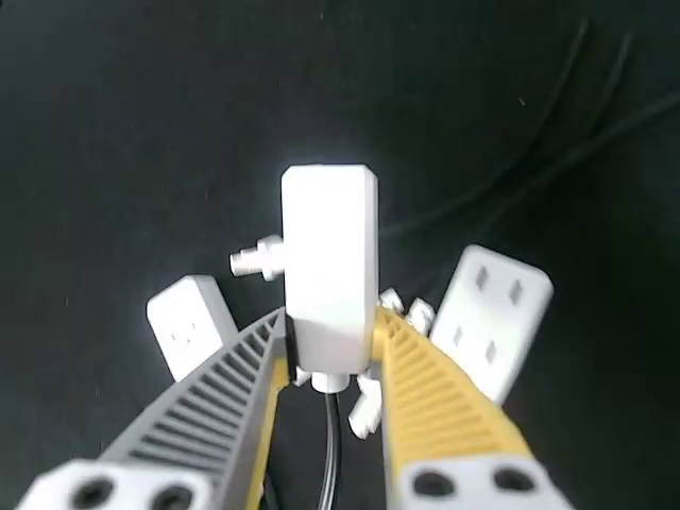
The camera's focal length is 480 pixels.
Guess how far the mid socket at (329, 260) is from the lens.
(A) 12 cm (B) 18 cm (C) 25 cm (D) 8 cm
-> A
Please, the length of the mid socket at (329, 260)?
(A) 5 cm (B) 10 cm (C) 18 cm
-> A
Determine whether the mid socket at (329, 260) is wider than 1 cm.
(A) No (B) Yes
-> B
